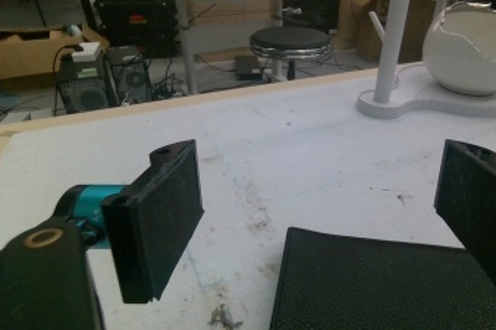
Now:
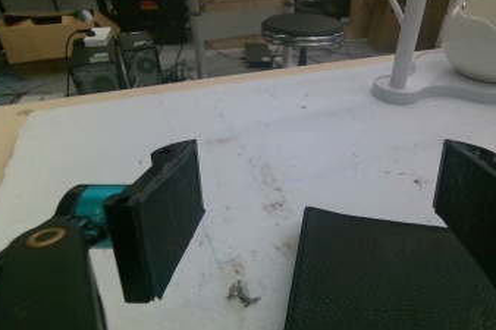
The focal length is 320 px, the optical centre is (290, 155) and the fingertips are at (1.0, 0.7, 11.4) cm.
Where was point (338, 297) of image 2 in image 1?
[319, 321]
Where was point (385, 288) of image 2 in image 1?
[366, 309]
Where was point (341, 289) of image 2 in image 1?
[322, 312]
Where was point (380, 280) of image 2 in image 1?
[362, 301]
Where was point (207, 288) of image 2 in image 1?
[190, 313]
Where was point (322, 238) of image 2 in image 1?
[304, 259]
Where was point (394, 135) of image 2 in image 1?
[377, 150]
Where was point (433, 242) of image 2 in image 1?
[415, 260]
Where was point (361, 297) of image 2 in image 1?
[342, 319]
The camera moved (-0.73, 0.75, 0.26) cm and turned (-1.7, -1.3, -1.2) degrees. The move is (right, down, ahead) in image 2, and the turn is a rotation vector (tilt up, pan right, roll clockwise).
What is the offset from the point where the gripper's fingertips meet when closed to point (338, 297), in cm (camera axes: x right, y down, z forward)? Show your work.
Same point in image 1: (319, 321)
Lens distortion: small, but there's too little parallax to triangulate reliably
Depth ≈ 16.1 cm
Right of the camera = (x - centre x) · depth / focal length = (338 - 290) · 16.1 / 320 = 2.4 cm
Down from the camera = (y - centre y) · depth / focal length = (297 - 155) · 16.1 / 320 = 7.1 cm
From the fingertips = (right, down, depth) - fingertips = (2.4, 7.1, 16.1) - (1.0, 0.7, 11.4) = (1.4, 6.4, 4.7) cm
Between the fingers? no
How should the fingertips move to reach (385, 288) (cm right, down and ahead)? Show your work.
Same point in image 1: (366, 309)
Lens distortion: small
Corrected for the turn = (366, 309) rotated by (1.7, 1.3, 1.2) degrees = (369, 300)
Parallax in x = 369 - 385 = -16 px
Pixels from centre = 369 - 290 = 79 px
Depth = (focal length · move right - pixels from centre · move ahead) / parallax = (320 · (-0.73) - 79 · 0.26) / (-16) = (-233.6 - 20.54) / (-16) = -254.14 / (-16) = 15.9 cm
Right of the camera = (x - centre x) · depth / focal length = (385 - 290) · 15.9 / 320 = 4.7 cm
Down from the camera = (y - centre y) · depth / focal length = (288 - 155) · 15.9 / 320 = 6.6 cm
From the fingertips = (right, down, depth) - fingertips = (4.7, 6.6, 15.9) - (1.0, 0.7, 11.4) = (3.7, 5.9, 4.5) cm
Between the fingers? no
